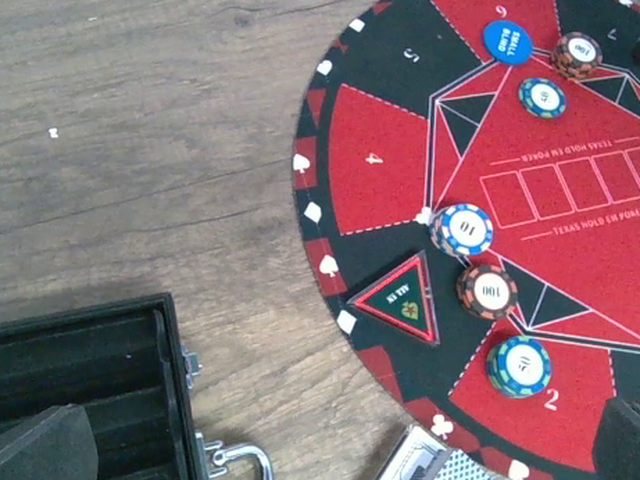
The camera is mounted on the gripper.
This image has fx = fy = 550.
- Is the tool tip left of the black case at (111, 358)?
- no
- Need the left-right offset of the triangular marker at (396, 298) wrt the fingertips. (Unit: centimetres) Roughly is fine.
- right: 4 centimetres
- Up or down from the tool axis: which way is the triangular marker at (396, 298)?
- down
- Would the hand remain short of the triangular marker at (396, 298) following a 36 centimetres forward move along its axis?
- no
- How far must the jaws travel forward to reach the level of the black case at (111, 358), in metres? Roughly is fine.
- 0.20 metres
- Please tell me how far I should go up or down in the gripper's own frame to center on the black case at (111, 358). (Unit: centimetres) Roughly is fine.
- down: 14 centimetres
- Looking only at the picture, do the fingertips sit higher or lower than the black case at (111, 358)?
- lower
